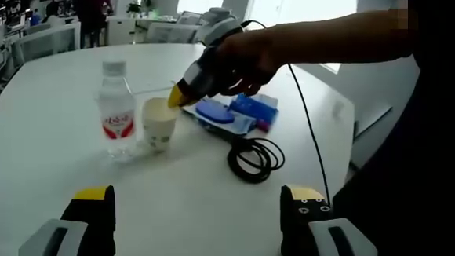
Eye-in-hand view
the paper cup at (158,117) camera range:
265 millimeters
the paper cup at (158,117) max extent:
93 millimeters
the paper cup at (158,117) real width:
55 millimeters
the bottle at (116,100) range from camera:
195 millimeters
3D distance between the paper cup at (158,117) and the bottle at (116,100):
84 millimeters
